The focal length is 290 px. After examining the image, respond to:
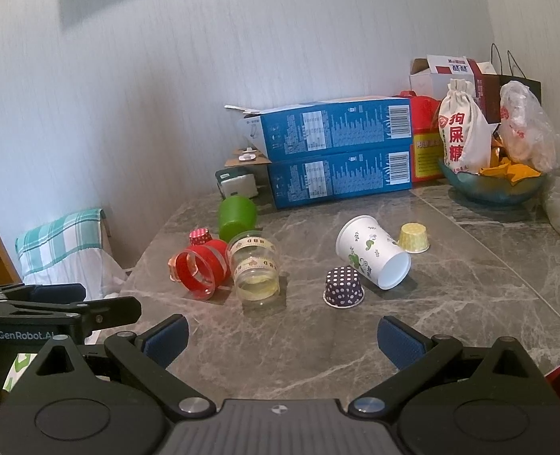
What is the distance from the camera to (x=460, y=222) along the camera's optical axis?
437 mm

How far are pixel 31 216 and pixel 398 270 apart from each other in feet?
3.882

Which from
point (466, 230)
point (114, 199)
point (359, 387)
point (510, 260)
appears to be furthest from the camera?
point (114, 199)

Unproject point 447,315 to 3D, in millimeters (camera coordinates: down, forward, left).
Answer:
(91, 269, -177)

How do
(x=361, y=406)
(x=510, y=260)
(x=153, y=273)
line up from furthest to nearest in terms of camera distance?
1. (x=153, y=273)
2. (x=510, y=260)
3. (x=361, y=406)

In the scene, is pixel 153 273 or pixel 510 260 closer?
pixel 510 260

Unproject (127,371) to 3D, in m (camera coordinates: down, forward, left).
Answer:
(0.037, 0.065, 0.041)

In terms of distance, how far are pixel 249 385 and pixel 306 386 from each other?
5.4 cm

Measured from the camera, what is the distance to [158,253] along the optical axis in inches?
21.50

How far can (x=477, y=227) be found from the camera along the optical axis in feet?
1.354

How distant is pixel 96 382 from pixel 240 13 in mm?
865

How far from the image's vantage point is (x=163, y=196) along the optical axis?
850 mm

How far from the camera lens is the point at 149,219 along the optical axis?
87.5 centimetres

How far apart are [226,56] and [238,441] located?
0.842 m

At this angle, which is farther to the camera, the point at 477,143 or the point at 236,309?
the point at 477,143

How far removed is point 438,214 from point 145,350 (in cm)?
50.9

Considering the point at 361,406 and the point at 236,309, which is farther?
the point at 236,309

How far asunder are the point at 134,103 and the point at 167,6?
30.2 cm

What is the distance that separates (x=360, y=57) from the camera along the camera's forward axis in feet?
2.366

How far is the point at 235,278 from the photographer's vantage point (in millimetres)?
340

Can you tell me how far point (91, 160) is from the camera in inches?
30.78

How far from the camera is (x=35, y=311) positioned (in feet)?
0.376

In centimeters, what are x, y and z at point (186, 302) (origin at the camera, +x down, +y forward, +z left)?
(10.1, 38.5, 12.8)
